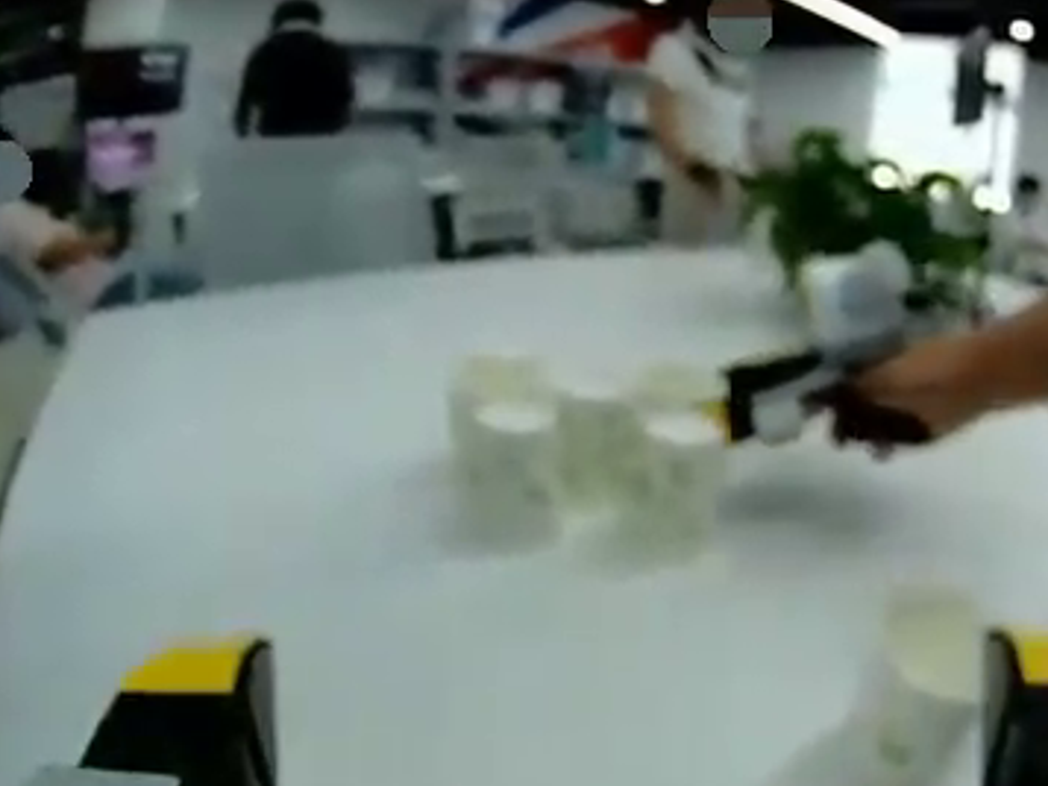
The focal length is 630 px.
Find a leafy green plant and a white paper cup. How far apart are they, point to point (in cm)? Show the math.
Leafy green plant: pixel (826, 200), depth ≈ 80.4 cm
White paper cup: pixel (506, 491), depth ≈ 37.8 cm
Offset across the image ≈ 48.0 cm
Depth offset = 80.4 − 37.8 = 42.6 cm
Total distance = √(offset across the image² + depth offset²) = √(48.0² + 42.6²) = 64.2 cm
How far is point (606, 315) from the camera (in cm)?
91.5
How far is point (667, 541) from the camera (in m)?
0.389
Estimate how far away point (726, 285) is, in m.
1.159
